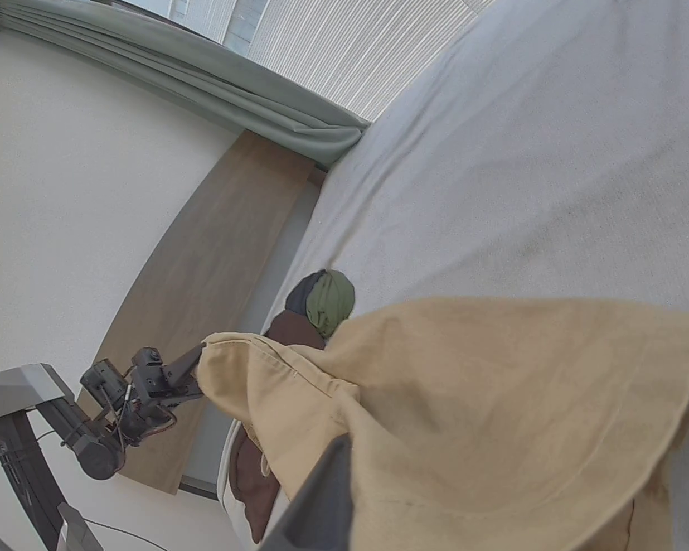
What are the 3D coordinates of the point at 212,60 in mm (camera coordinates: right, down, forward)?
(-566, -905, 995)

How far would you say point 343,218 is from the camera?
75.1 centimetres

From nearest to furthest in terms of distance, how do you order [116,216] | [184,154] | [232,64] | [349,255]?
[349,255], [116,216], [232,64], [184,154]

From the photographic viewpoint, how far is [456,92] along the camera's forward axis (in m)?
0.518

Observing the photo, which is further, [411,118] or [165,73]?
[165,73]

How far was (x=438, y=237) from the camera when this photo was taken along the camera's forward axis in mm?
349

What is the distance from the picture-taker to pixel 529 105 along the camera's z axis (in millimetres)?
290

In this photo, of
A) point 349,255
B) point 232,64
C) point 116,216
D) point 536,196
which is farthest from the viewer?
point 232,64

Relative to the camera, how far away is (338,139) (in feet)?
3.954

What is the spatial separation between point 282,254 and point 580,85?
3.611ft

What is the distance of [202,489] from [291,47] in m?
1.681

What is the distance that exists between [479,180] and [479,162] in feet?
0.118

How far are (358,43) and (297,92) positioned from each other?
32.3 cm

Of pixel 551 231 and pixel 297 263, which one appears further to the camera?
pixel 297 263

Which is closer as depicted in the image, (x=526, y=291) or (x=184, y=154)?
(x=526, y=291)

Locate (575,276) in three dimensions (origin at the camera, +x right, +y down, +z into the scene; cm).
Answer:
(16.4, 0.0, 17.1)

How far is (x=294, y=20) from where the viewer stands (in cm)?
94.3

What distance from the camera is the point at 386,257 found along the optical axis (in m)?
0.451

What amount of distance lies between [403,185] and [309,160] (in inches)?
40.25

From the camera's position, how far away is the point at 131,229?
0.938m

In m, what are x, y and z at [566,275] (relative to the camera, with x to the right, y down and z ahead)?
(0.162, -0.001, 0.178)

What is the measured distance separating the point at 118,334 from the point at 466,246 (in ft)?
3.352

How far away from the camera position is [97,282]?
0.817m
